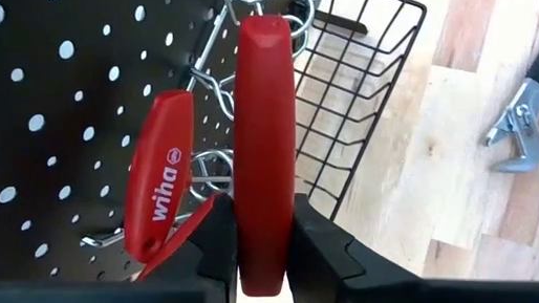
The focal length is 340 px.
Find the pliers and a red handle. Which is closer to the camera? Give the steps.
Pliers: pixel (516, 124), depth ≈ 33.1 cm
Red handle: pixel (162, 157), depth ≈ 13.5 cm
Depths: 13.5 < 33.1
Closer to the camera: red handle
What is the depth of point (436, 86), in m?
0.361
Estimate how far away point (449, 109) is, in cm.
35.7
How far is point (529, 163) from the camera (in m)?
0.327
